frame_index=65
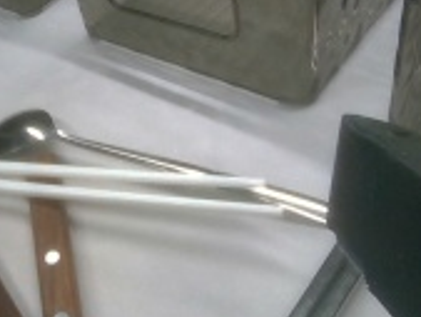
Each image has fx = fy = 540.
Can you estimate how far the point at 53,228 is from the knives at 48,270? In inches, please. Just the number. 0.8
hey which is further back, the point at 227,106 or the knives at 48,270 point at 227,106
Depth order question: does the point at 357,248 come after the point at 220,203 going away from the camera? No
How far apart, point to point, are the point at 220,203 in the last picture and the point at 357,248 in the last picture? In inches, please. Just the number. 5.1
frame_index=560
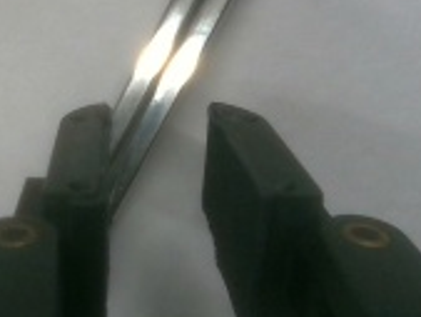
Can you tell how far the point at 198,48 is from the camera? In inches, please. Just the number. 5.0
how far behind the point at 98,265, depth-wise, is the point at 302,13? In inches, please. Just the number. 2.3
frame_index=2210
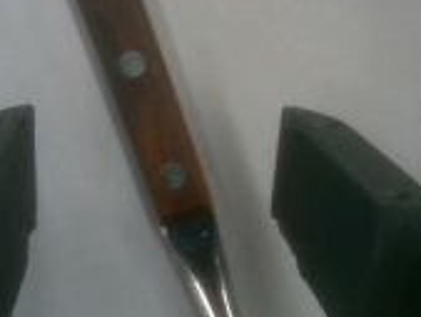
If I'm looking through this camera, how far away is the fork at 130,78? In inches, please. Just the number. 4.9
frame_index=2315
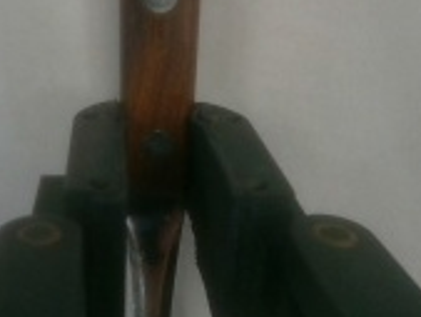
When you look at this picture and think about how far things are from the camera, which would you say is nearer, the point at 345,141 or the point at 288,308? point at 288,308
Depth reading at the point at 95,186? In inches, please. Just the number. 2.9
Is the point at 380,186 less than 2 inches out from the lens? No
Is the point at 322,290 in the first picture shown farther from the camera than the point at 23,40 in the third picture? Yes
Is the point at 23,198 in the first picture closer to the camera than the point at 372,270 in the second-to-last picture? No
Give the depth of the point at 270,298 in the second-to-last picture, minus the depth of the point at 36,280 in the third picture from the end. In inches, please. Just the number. 3.1
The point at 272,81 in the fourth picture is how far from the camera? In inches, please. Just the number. 4.8
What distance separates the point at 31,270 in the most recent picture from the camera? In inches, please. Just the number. 2.4
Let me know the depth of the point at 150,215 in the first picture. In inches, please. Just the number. 9.2
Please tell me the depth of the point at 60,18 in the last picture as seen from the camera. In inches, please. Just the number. 4.5
